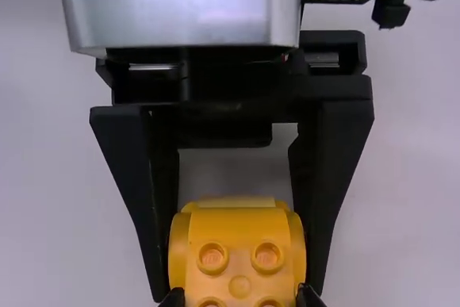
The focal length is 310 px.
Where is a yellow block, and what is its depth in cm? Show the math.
Pixel: (238, 249)
Opposite edges: (170, 287), (297, 287)
Span in the image = 297 - 170 = 127 px
True span ~ 3.8 cm
Depth = focal length * true span / span in the image = 310 * 3.8 / 127 = 9.3 cm
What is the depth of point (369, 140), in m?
0.186
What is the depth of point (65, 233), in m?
0.157
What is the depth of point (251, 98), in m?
0.108
